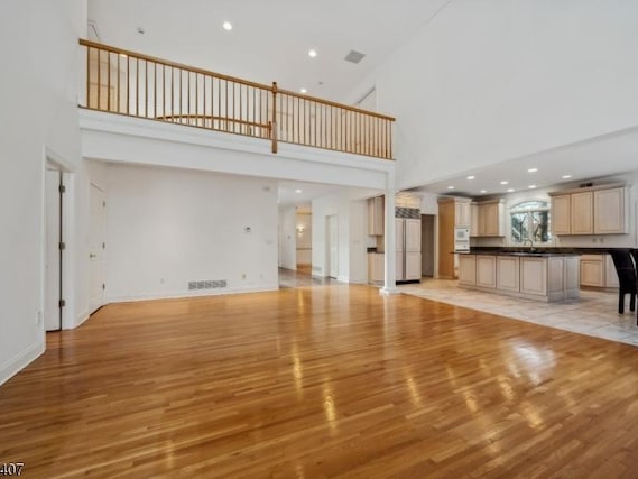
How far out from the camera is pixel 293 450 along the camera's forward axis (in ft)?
5.33

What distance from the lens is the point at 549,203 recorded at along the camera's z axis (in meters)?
8.18

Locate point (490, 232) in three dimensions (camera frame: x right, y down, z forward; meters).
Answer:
(5.48, -0.22, 9.50)

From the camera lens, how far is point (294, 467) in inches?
58.9

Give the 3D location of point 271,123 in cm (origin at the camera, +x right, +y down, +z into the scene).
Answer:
(-84, -206, 536)

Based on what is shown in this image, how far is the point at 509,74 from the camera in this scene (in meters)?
4.74

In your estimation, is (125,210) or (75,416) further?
(125,210)

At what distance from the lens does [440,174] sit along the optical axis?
5928 mm

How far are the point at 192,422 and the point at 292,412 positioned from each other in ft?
2.07

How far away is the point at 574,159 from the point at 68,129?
26.5ft

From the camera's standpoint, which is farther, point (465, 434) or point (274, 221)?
point (274, 221)

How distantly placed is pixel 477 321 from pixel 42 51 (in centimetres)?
612

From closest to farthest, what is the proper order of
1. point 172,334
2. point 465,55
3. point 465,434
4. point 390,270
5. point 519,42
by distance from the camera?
point 465,434 < point 172,334 < point 519,42 < point 465,55 < point 390,270

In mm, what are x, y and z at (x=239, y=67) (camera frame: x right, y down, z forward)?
(-2092, -4527, 7928)

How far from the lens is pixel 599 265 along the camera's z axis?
6.93 m

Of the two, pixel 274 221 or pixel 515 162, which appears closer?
pixel 515 162

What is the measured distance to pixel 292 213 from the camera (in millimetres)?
12653

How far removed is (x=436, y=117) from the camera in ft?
19.7

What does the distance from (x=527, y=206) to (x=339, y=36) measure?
279 inches

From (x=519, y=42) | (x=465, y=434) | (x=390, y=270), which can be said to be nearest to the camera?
(x=465, y=434)

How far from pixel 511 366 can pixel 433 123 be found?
16.0 ft

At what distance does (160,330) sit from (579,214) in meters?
9.35

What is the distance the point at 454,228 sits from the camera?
8903 millimetres
